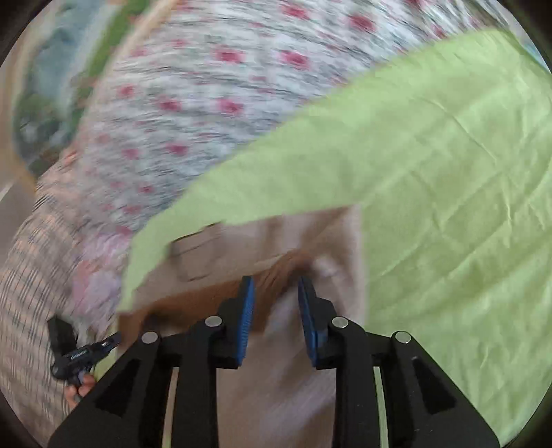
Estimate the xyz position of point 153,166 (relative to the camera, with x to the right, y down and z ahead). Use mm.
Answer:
(-259, -134, 389)

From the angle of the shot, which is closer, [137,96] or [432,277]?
[432,277]

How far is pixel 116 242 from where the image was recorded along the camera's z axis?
1.814 feet

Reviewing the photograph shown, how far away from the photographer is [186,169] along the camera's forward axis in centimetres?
40.3

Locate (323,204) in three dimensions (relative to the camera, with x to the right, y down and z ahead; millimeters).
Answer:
(51, -25, 218)

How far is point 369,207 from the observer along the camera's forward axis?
175mm

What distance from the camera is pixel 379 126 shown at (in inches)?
7.99

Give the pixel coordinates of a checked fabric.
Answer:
(31,275)

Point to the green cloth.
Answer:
[449,172]

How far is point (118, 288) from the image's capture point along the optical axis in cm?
51.3

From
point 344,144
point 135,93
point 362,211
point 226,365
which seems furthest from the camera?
point 135,93

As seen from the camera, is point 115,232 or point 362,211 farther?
point 115,232

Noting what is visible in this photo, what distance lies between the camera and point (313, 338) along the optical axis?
0.072m

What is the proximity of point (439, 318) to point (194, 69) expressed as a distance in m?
0.424

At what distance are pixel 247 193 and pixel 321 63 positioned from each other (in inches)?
9.48

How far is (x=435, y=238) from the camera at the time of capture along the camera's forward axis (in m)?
0.121

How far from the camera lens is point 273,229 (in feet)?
0.787

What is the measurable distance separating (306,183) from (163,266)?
289 mm

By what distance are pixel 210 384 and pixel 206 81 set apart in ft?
1.244
